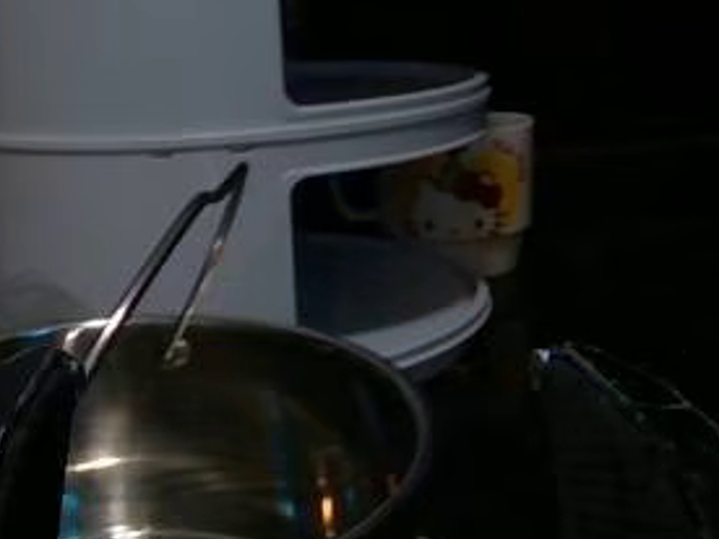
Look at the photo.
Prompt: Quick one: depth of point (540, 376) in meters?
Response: 0.114 m.

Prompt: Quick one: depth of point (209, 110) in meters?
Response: 0.369 m.

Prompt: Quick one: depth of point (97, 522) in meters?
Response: 0.288 m.

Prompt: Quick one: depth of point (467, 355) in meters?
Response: 0.454 m.

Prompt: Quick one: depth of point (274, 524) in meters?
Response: 0.280 m.

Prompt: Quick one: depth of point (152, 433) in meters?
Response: 0.292 m.

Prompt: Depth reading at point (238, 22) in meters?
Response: 0.364 m.

